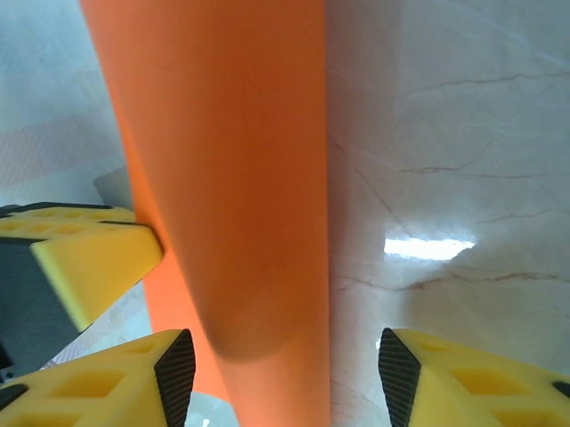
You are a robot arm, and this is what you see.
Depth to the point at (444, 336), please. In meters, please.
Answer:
0.091 m
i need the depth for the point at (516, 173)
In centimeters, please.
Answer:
6.5 cm
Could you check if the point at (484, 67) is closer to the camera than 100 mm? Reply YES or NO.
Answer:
YES
